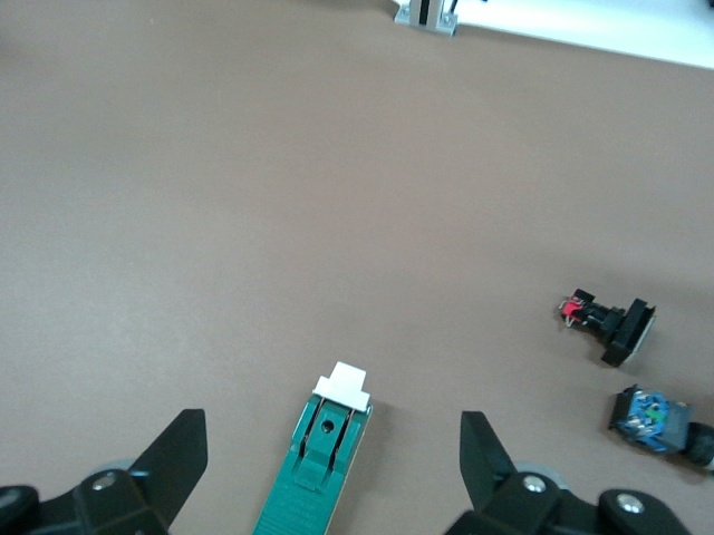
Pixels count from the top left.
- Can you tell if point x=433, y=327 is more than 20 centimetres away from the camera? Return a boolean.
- true
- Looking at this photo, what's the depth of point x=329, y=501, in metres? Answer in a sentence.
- In camera coordinates, point x=329, y=501 has a depth of 0.282 metres.
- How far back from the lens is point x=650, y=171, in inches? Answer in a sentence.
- From the lens, point x=650, y=171 is about 18.1 inches away.
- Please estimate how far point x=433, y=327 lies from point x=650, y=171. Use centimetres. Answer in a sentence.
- The 3D distance between point x=433, y=327 and point x=650, y=171 comes to 30.6 centimetres.
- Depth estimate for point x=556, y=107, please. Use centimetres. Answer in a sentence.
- Measured from the camera, point x=556, y=107 is 50.9 centimetres away.
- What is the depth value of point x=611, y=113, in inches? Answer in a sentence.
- The range from the camera to point x=611, y=113 is 19.9 inches.
